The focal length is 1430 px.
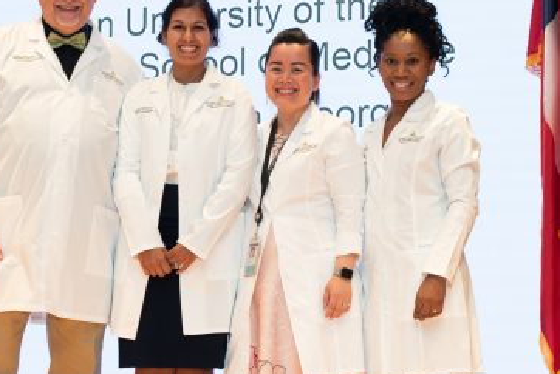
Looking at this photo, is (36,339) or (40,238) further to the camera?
(36,339)

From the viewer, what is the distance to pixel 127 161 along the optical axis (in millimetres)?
3719

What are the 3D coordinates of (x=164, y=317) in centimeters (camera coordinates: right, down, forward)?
(-29, 33, 361)

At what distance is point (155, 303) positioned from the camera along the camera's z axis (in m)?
3.63

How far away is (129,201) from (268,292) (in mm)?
425

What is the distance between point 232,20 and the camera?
4896 millimetres

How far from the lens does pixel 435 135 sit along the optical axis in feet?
12.0

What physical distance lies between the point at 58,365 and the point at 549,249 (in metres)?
1.52

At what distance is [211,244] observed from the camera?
3608 mm

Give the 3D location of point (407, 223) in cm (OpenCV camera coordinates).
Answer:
(32, 9, 365)

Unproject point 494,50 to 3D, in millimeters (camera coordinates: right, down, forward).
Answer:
(681, -436, 4605)

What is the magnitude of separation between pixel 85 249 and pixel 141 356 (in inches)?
12.8

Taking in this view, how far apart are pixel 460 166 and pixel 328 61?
1209 mm

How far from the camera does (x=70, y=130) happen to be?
12.3 ft

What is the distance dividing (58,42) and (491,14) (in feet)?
4.91

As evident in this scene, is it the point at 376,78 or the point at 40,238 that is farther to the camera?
the point at 376,78

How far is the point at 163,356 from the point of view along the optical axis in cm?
361

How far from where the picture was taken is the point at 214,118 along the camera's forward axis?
12.1 ft

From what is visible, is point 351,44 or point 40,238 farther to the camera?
point 351,44

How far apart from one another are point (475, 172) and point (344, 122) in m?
0.36

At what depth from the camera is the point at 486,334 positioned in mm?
4511
